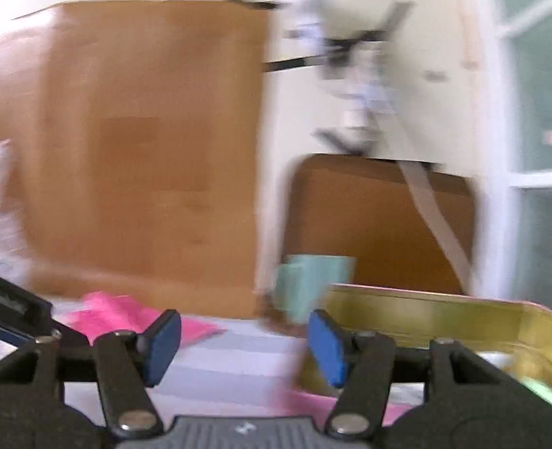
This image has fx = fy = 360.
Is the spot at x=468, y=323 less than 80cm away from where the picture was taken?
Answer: yep
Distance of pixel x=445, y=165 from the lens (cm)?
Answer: roughly 60.2cm
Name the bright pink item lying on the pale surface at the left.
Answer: A crumpled piece of cloth
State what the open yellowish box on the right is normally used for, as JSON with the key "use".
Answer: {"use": "holding and storing items"}
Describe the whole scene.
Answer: A black gripper with blue-tipped fingers is in the foreground, facing a pale surface with some colorful items on it. A large brown panel stands at the left, and an open yellowish box sits at the right. The background is blurry, with a pale wall and a white-framed window or door.
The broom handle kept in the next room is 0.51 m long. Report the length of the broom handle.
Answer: The broom handle is 0.51 m long.
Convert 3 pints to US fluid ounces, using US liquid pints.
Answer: 48 US fluid ounces
